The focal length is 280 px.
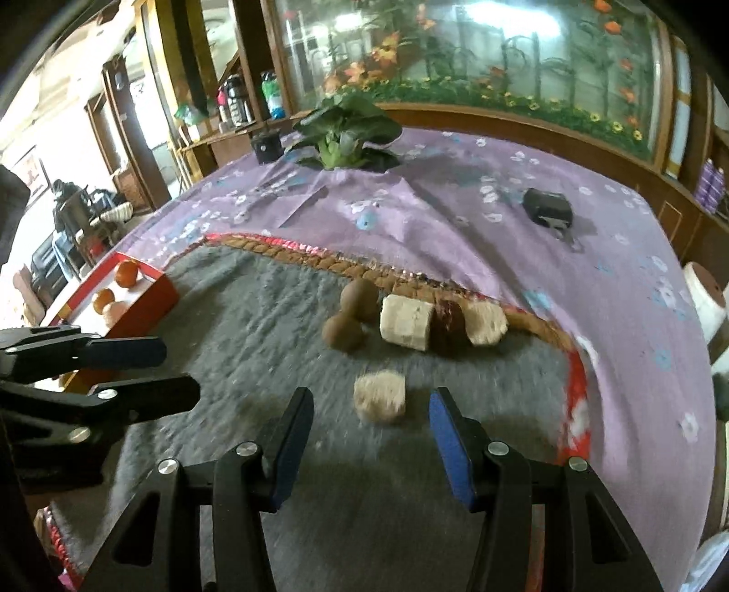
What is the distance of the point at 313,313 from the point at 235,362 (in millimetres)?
63

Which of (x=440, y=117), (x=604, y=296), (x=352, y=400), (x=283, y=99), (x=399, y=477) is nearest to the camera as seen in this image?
(x=399, y=477)

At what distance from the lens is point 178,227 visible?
35.1 cm

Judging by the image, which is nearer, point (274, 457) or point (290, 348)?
point (274, 457)

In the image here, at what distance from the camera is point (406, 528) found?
10.0cm

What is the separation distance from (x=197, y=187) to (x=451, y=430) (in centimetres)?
61.4

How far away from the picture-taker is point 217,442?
0.443 ft

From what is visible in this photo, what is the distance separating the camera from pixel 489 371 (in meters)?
0.143

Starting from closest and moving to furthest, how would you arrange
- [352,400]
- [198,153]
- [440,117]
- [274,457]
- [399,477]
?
1. [274,457]
2. [399,477]
3. [352,400]
4. [440,117]
5. [198,153]

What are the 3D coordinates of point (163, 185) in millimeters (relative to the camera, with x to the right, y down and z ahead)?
(-2690, -1834, 2659)

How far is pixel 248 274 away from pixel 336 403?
0.467ft

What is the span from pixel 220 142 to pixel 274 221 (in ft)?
5.277

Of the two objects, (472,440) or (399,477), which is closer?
(472,440)

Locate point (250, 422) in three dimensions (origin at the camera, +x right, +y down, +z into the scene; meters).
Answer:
(-0.066, 0.056, 0.143)

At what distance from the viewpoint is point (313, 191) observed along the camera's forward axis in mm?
325

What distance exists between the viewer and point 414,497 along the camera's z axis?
109 millimetres

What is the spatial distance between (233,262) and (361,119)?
0.801ft

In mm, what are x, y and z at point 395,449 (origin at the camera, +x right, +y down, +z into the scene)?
(14, 61, 126)

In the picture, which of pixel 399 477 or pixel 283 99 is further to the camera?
pixel 283 99

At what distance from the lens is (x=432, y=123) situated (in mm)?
952

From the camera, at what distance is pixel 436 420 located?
0.348ft

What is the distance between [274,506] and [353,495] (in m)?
0.064

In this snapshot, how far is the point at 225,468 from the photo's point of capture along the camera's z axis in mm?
64
